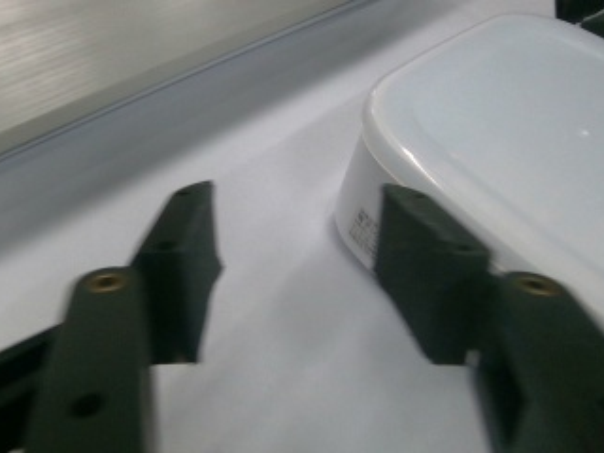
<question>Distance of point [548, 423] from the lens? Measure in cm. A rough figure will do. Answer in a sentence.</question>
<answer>The distance from the camera to point [548, 423] is 5 cm.</answer>
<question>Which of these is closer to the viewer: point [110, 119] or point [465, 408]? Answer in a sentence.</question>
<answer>For point [110, 119] versus point [465, 408], closer to the camera is point [465, 408].</answer>
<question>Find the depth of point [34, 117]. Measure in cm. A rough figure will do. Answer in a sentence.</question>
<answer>The distance between the camera and point [34, 117] comes out to 16 cm.</answer>
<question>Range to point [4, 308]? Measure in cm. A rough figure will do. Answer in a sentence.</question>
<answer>The picture puts point [4, 308] at a depth of 13 cm.</answer>
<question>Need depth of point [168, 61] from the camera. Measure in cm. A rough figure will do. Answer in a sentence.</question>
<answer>The depth of point [168, 61] is 19 cm.</answer>
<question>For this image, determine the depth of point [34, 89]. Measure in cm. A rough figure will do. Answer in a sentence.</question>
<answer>The range from the camera to point [34, 89] is 17 cm.</answer>
